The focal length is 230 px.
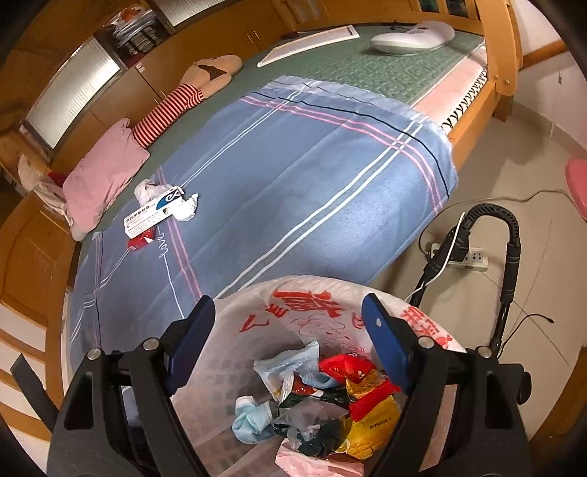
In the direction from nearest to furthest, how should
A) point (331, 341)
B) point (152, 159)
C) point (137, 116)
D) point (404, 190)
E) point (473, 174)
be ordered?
point (331, 341) → point (404, 190) → point (473, 174) → point (152, 159) → point (137, 116)

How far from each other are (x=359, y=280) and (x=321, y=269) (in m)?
0.05

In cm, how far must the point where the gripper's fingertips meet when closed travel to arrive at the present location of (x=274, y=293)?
2.9

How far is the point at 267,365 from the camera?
0.767ft

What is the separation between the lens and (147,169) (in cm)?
70.5

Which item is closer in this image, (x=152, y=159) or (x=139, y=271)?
(x=139, y=271)

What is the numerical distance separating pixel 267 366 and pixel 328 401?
8.2cm

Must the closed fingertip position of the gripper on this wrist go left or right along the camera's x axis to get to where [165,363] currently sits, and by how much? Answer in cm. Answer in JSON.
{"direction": "left", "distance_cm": 4.7}

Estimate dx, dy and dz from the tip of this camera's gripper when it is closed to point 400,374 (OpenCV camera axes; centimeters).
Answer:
(4.0, 1.5, -6.3)

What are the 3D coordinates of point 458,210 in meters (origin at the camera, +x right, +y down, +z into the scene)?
(0.487, -0.080, 0.521)

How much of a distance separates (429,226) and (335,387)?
0.51 meters

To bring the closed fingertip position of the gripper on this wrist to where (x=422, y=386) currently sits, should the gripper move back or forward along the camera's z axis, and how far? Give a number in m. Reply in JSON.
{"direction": "back", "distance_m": 0.080}

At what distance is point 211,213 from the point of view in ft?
1.14

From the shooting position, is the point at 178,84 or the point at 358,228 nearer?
the point at 358,228

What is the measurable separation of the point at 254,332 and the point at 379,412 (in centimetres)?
15.9

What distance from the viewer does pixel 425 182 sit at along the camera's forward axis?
0.852ft

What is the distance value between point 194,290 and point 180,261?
0.237 feet

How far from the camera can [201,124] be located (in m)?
0.67

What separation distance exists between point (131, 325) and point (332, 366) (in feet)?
1.11

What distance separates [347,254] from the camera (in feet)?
0.81

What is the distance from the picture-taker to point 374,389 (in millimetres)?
182

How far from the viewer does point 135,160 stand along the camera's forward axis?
0.77 m

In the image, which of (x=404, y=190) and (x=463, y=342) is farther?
(x=463, y=342)

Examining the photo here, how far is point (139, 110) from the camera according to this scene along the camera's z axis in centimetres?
102.1

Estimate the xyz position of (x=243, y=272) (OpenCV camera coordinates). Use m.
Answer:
(-0.056, 0.041, 0.262)

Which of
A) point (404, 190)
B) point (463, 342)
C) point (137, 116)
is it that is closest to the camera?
point (404, 190)

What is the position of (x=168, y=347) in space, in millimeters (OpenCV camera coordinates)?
(-47, 42, 71)
